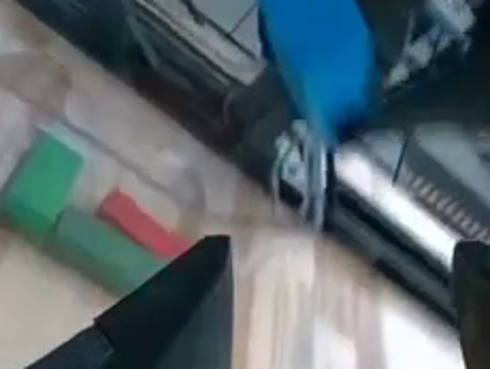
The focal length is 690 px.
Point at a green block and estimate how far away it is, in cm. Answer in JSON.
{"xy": [28, 205], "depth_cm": 36.4}
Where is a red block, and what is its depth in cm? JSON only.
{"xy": [124, 212], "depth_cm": 41.6}
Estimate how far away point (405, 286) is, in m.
0.654
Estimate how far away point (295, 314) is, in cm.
50.4
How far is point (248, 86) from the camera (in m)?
0.572
